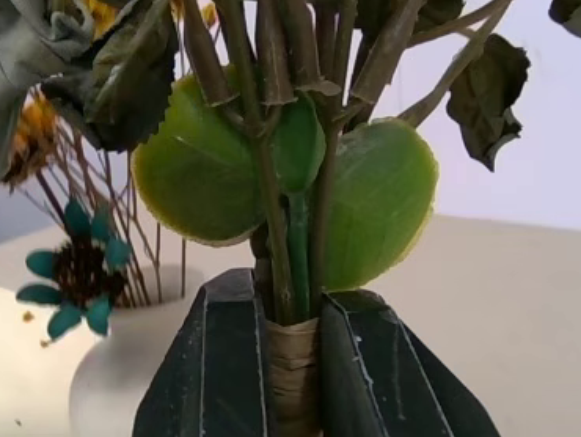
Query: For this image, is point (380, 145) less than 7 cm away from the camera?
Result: No.
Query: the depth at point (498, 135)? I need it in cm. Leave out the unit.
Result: 16.8
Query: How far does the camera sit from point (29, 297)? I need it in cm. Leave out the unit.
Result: 22.0
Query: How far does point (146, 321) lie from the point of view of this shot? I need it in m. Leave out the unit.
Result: 0.238
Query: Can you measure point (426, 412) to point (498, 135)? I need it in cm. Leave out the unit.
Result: 11.7
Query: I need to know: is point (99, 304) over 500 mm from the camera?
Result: No.
